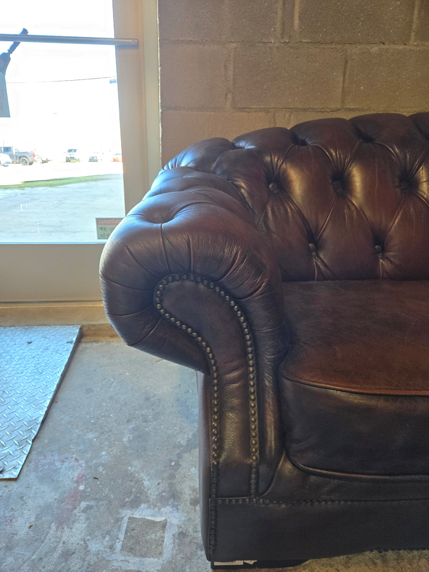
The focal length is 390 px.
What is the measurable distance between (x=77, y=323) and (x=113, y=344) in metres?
0.21

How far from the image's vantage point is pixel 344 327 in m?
0.77

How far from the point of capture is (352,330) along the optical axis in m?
0.76

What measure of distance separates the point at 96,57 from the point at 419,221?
1.43 m

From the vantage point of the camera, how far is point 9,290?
6.23 feet

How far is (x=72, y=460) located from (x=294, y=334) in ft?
2.47

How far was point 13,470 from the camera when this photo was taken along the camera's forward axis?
106 cm

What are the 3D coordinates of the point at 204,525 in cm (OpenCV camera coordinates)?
(-2, 46, 76)

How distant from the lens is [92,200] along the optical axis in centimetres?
185

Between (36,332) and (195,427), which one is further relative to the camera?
(36,332)

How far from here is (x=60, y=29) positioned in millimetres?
1601

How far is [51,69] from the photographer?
1655mm

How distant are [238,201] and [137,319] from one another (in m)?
0.50

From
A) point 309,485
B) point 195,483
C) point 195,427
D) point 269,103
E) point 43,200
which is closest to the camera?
point 309,485

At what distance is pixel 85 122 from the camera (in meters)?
1.74

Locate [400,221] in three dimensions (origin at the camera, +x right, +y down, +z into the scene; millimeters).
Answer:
(564, -195, 1193)

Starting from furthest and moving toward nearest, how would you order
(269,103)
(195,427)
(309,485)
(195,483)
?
(269,103) → (195,427) → (195,483) → (309,485)

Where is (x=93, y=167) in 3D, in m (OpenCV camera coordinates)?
(-0.55, -0.54, 1.79)

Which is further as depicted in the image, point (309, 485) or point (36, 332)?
point (36, 332)

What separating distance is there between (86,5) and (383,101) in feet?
4.12

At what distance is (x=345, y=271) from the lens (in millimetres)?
1188

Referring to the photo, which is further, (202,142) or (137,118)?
(137,118)

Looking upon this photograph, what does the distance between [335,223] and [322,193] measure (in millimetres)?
100
